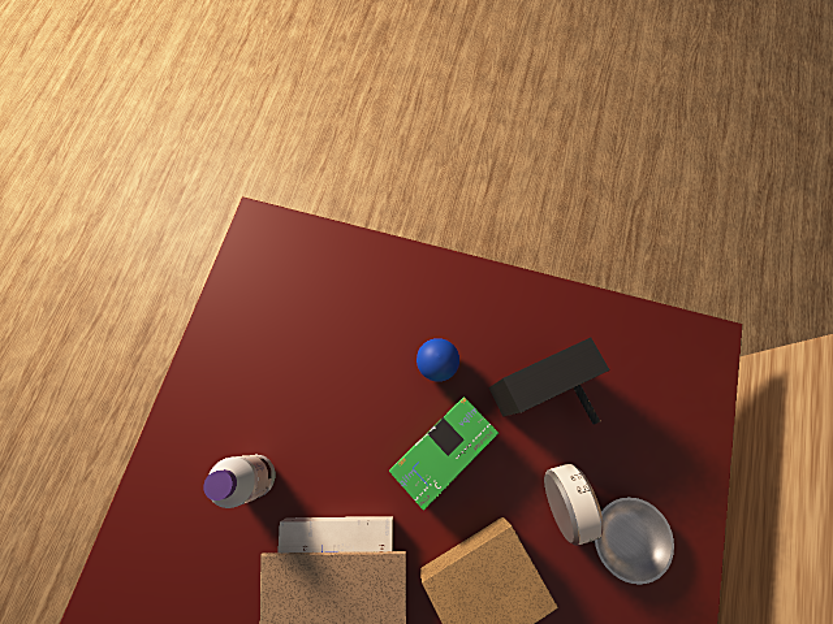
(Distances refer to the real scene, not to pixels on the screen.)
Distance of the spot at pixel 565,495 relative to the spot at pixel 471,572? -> about 13.5 centimetres
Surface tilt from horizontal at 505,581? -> about 0 degrees
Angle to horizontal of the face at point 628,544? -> about 0 degrees
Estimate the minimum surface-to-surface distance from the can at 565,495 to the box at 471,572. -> about 5.0 centimetres
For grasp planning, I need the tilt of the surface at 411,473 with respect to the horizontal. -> about 0 degrees
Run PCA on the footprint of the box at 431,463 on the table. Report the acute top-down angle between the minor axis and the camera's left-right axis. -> about 47 degrees
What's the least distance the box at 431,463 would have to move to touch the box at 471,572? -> about 6.2 centimetres
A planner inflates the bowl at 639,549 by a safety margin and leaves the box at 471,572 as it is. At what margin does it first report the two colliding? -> about 7.5 centimetres
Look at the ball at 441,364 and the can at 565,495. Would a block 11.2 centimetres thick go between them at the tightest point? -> yes
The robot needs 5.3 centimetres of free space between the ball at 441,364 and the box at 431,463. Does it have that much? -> no
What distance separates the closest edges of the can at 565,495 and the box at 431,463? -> about 7.3 centimetres
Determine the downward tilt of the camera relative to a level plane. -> about 74 degrees
